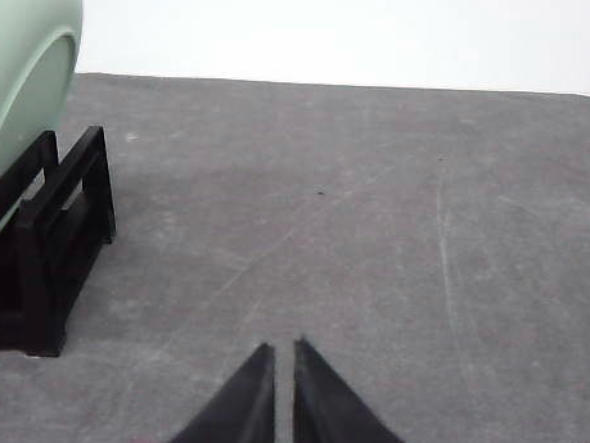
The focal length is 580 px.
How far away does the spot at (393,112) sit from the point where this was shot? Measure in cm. 63.3 cm
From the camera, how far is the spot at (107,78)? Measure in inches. 26.3 in
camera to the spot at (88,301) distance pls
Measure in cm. 32.9 cm
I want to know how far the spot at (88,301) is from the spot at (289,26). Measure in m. 0.443 m
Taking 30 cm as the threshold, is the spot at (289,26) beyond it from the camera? yes
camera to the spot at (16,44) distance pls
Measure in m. 0.231 m
